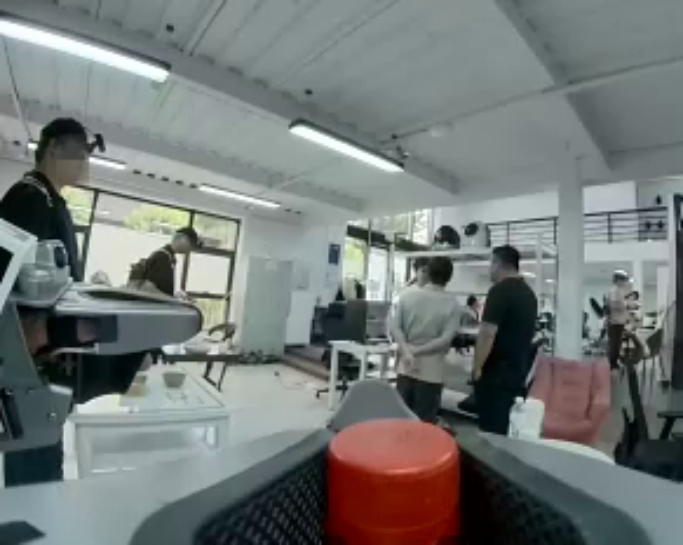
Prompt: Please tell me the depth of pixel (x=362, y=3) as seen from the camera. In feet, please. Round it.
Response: Approximately 6 ft.

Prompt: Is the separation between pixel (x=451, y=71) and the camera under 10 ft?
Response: Yes.

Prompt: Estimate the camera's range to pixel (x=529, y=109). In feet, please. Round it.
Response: Approximately 8 ft.

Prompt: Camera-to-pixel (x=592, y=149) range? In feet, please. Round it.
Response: Approximately 9 ft.

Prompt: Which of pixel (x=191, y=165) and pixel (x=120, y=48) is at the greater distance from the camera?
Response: Pixel (x=191, y=165).

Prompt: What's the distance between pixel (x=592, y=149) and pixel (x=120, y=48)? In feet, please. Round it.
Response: Approximately 12 ft.

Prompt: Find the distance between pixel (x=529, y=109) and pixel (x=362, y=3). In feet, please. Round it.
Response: Approximately 5 ft.

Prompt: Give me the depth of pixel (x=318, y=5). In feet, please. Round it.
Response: Approximately 6 ft.

